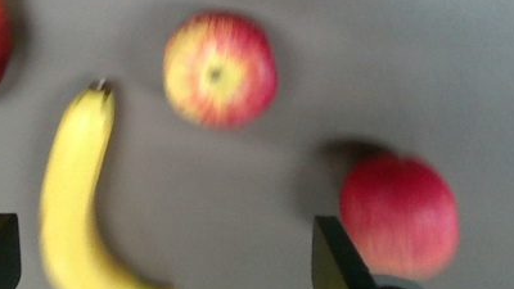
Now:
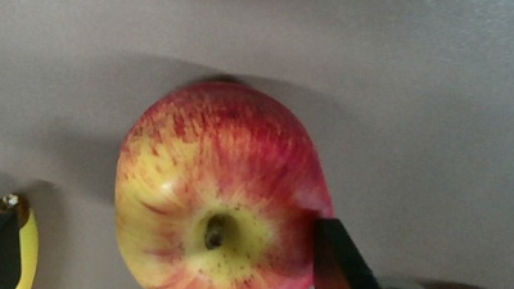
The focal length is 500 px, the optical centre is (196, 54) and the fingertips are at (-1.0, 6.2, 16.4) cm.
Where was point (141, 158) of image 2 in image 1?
[178, 39]
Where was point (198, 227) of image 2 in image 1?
[207, 72]
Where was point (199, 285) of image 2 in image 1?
[208, 98]
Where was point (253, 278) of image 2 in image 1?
[235, 96]
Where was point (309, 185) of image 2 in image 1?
[263, 56]
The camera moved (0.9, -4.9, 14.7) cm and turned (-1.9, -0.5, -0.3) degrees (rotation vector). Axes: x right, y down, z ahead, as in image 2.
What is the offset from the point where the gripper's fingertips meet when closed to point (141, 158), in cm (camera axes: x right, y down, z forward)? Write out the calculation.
Same point in image 1: (178, 39)
Lens distortion: small
With the camera's turn undone = (178, 39) rotated by (1.9, 0.5, 0.3) degrees = (182, 22)
Shift in y = 22 - 158 = -136 px
Pixels from centre = 22 - 54 = -32 px
Depth = (focal length · move down - pixels from centre · move ahead) / shift = (500 · (-4.9) - (-32) · 14.7) / (-136) = (-2450 - (-470.4)) / (-136) = -1979.6 / (-136) = 14.6 cm
Right of the camera = (x - centre x) · depth / focal length = (141 - 196) · 14.6 / 500 = -1.6 cm
Down from the camera = (y - centre y) · depth / focal length = (158 - 54) · 14.6 / 500 = 3.0 cm
From the fingertips = (right, down, depth) - fingertips = (-1.6, 3.0, 14.6) - (-1.0, 6.2, 16.4) = (-0.6, -3.2, -1.8) cm
Is that point where the fingertips would close? no
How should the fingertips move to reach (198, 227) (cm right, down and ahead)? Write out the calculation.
Same point in image 1: (207, 72)
Lens distortion: small
With the camera's turn undone = (207, 72) rotated by (1.9, 0.5, 0.3) degrees = (211, 55)
Shift in y = 55 - 227 = -172 px
Pixels from centre = 55 - 54 = 1 px
Depth = (focal length · move down - pixels from centre · move ahead) / shift = (500 · (-4.9) - 1 · 14.7) / (-172) = (-2450 - 14.7) / (-172) = -2464.7 / (-172) = 14.3 cm
Right of the camera = (x - centre x) · depth / focal length = (198 - 196) · 14.3 / 500 = 0.1 cm
Down from the camera = (y - centre y) · depth / focal length = (227 - 54) · 14.3 / 500 = 4.9 cm
From the fingertips = (right, down, depth) - fingertips = (0.1, 4.9, 14.3) - (-1.0, 6.2, 16.4) = (1.1, -1.3, -2.1) cm
Is that point where the fingertips would close? maybe
